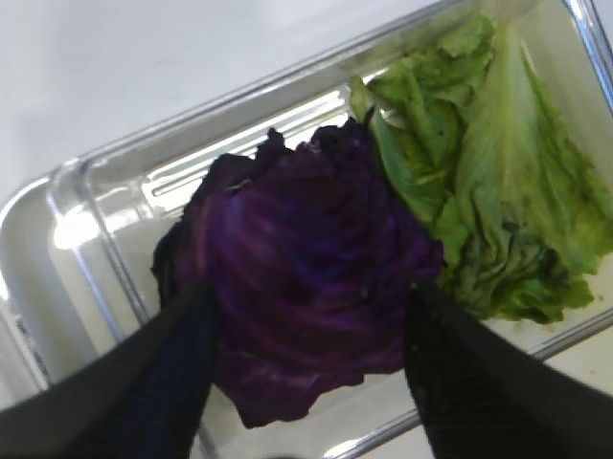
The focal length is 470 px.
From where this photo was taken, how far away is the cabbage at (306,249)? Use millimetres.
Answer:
roughly 167mm
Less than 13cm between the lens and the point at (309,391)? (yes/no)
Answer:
no
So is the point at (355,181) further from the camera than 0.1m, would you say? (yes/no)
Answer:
yes
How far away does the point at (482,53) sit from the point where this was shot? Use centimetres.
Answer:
roughly 20.9cm
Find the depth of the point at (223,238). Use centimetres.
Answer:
roughly 16.4cm
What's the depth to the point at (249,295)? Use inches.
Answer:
roughly 6.5in
